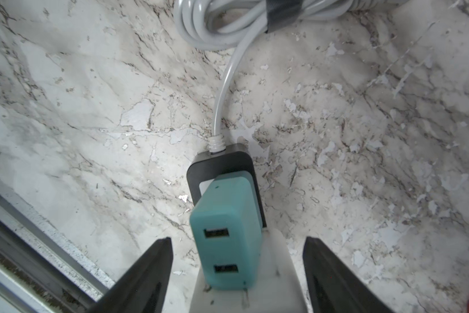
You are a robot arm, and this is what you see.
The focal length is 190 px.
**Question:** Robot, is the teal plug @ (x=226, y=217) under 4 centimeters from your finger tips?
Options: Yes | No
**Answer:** Yes

